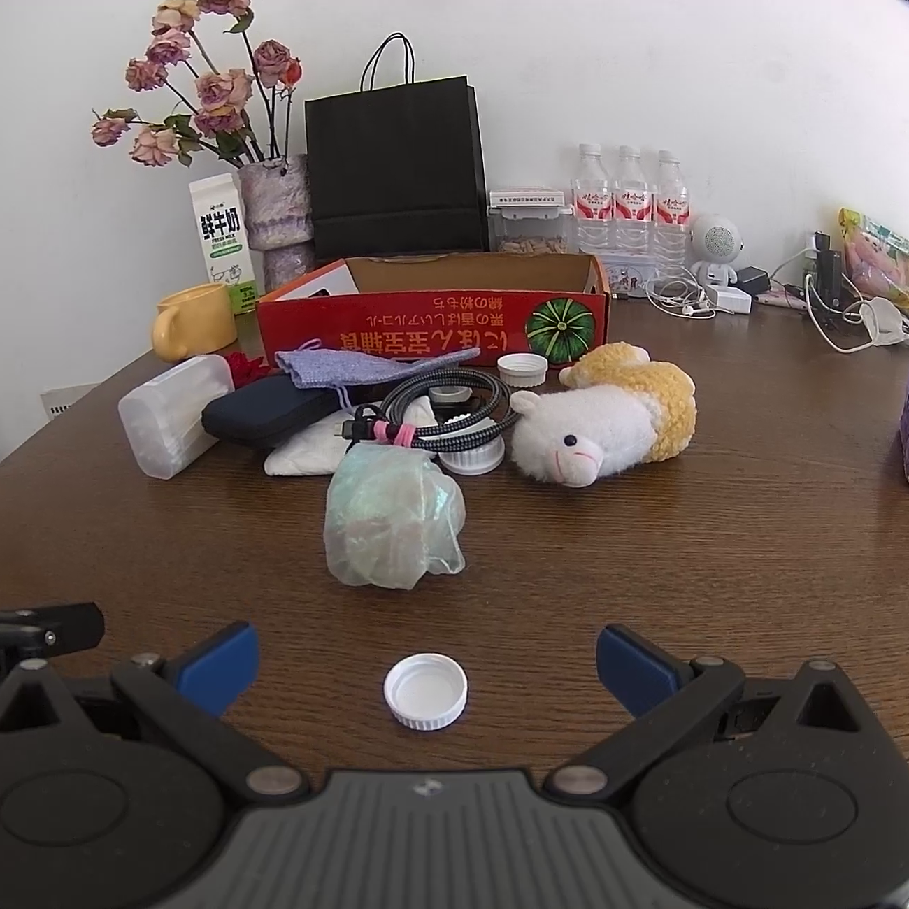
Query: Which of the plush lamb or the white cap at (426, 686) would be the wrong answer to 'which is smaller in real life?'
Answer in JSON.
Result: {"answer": "the plush lamb"}
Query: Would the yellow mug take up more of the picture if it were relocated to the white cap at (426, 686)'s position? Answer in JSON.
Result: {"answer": "yes"}
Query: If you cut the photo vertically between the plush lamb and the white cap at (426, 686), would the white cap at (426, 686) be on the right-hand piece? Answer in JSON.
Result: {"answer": "no"}
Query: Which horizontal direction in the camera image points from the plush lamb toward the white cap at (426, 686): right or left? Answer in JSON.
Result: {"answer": "left"}
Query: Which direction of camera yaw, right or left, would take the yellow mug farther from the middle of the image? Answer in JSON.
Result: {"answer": "right"}
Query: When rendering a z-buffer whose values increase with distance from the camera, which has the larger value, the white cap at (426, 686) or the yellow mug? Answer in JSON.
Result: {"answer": "the yellow mug"}
